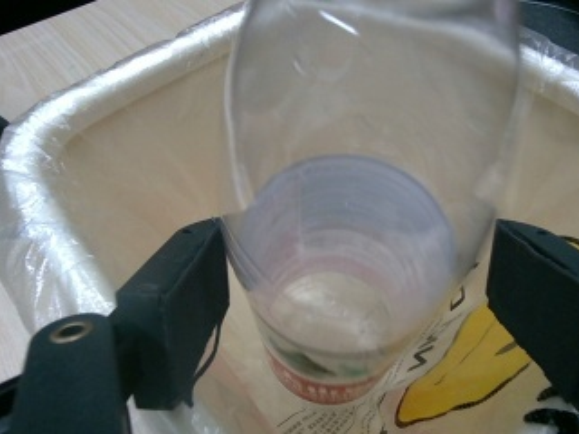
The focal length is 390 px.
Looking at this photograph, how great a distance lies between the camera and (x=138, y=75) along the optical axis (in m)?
0.138

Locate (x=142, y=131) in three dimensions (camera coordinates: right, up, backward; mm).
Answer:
(-53, 31, -148)

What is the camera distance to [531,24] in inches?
58.22

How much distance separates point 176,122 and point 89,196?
43mm

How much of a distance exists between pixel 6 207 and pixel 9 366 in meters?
0.170

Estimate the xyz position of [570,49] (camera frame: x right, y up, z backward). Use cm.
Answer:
(106.1, 63.3, -138.7)

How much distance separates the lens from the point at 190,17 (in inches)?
16.34

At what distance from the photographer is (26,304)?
0.308 feet

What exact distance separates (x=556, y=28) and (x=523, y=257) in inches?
73.77

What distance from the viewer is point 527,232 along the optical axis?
0.085 metres

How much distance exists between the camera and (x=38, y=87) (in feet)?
1.178

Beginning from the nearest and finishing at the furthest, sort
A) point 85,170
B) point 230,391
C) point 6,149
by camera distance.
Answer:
1. point 6,149
2. point 85,170
3. point 230,391

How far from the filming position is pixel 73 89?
0.129 meters

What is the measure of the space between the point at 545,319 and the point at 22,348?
26.1 centimetres

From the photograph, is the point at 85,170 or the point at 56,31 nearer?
the point at 85,170

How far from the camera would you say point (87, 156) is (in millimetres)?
135

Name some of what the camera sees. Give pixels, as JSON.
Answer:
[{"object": "clear bottle", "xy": [366, 163]}]

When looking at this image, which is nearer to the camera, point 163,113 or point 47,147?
point 47,147
